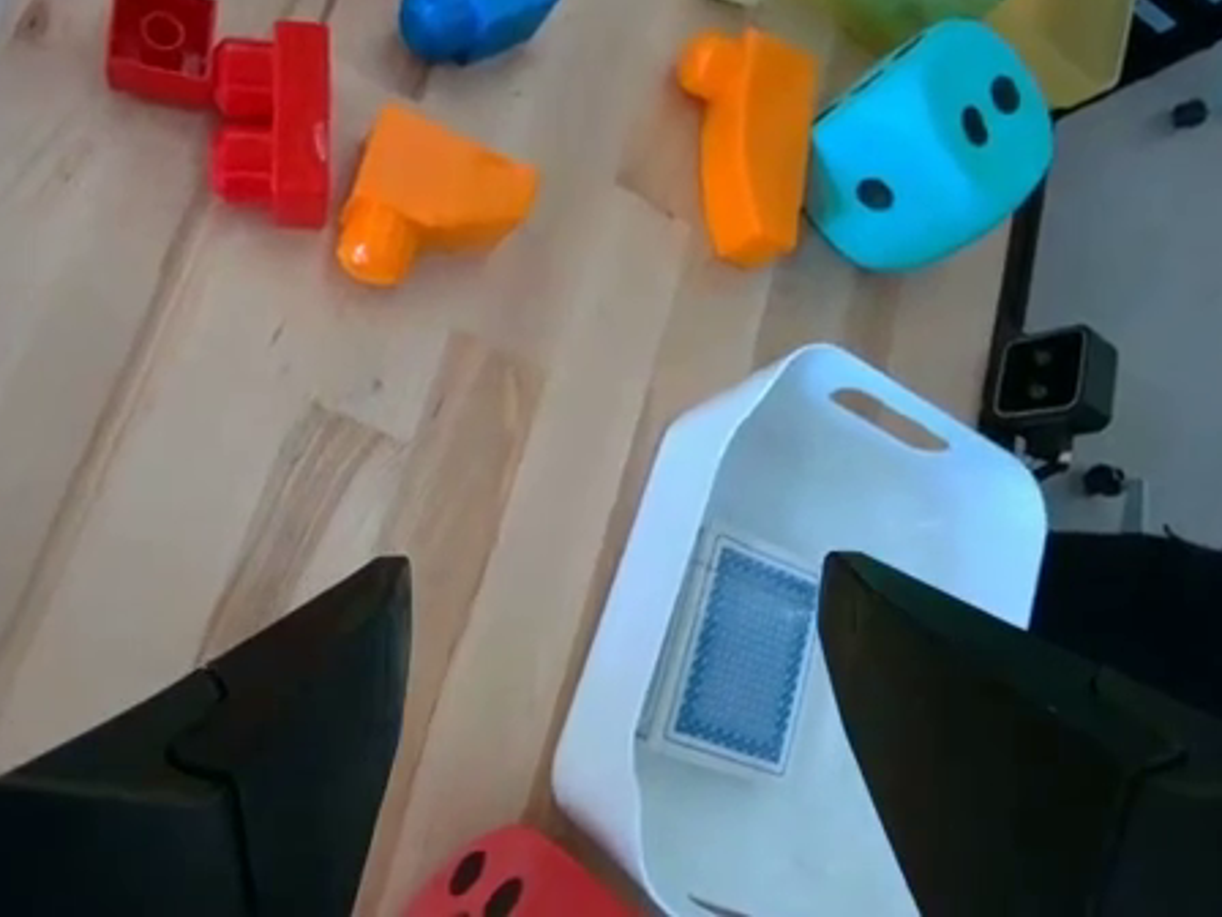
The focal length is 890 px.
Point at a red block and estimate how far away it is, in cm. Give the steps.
Position in the image: (271, 75)
Opposite edges: (270, 42), (270, 206)
Size in the image = 206 - 42 = 164 px
True size ≈ 5.6 cm
Depth = focal length * true size / size in the image = 890 * 5.6 / 164 = 30.4 cm
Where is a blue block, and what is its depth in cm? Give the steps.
Position in the image: (931, 137)
Opposite edges: (863, 80), (993, 227)
Size in the image = sqrt((993 - 863)^2 + (227 - 80)^2) = 196 px
True size ≈ 8.3 cm
Depth = focal length * true size / size in the image = 890 * 8.3 / 196 = 37.7 cm
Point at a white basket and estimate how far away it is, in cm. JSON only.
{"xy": [737, 839], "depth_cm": 34.9}
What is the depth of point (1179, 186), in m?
2.135
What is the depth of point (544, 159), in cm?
36.9
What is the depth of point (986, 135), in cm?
36.8
